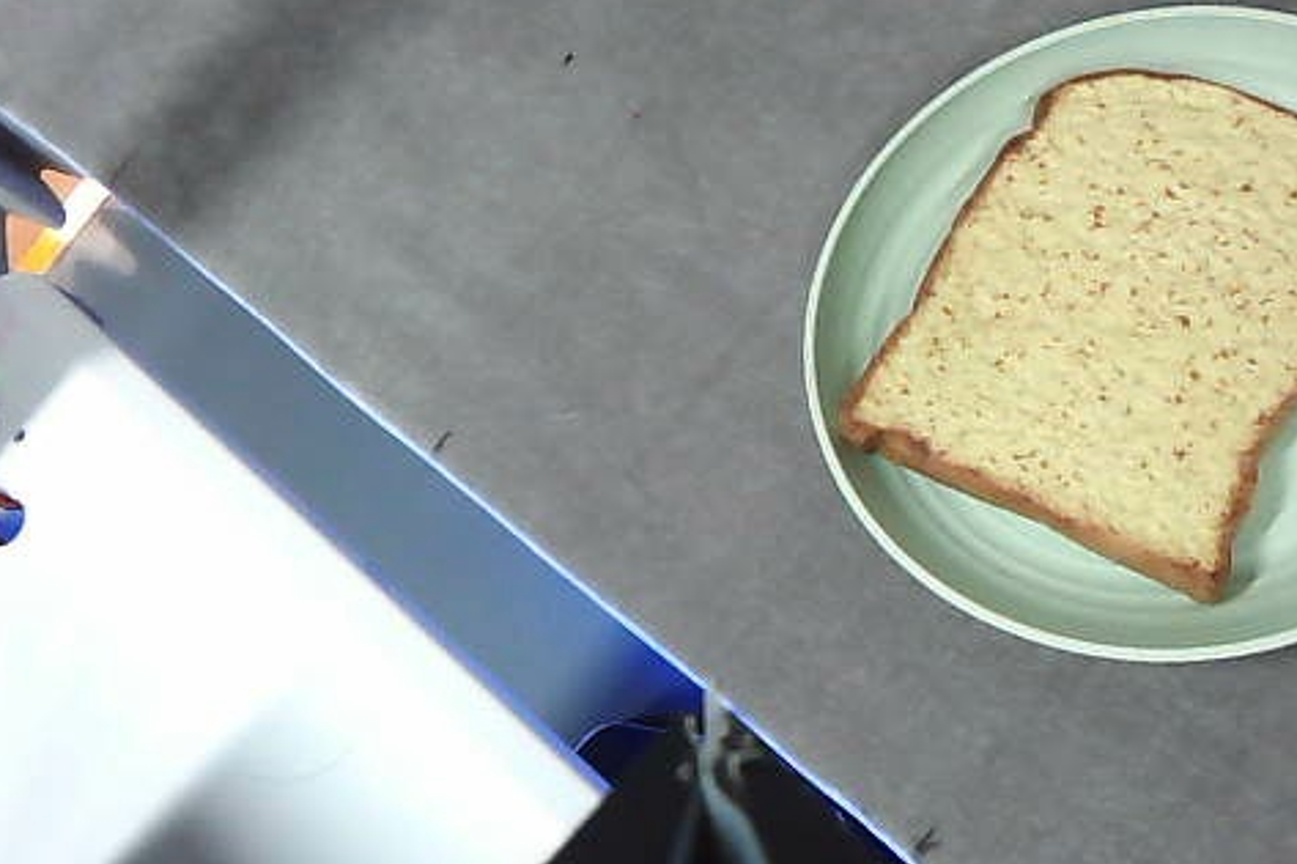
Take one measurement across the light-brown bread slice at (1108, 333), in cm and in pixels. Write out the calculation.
Physical size ≈ 14.2 cm
Edge pixels: (1025, 515), (1221, 86)
Size in the image = √((1221 − 1025)² + (515 − 86)²) = 472 px
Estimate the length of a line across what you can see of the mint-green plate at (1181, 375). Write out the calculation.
Physical size ≈ 19.5 cm
Edge pixels: (1181, 9), (1181, 659)
Size in the image = 659 − 9 = 650 px
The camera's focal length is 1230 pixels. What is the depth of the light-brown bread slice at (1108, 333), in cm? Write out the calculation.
Distance = focal length × physical size / size in the image = 1230 × 14.2 / 472 = 37.0 cm
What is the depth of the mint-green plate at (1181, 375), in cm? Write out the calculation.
Distance = focal length × physical size / size in the image = 1230 × 19.5 / 650 = 36.9 cm
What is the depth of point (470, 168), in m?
0.48
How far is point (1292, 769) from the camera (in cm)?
32.8
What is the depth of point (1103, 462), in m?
0.34
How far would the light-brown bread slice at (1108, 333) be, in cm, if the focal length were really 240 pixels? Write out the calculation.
Distance = focal length × physical size / size in the image = 240 × 14.2 / 472 = 7.2 cm
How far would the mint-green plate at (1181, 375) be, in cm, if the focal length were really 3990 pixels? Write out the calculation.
Distance = focal length × physical size / size in the image = 3990 × 19.5 / 650 = 119.7 cm
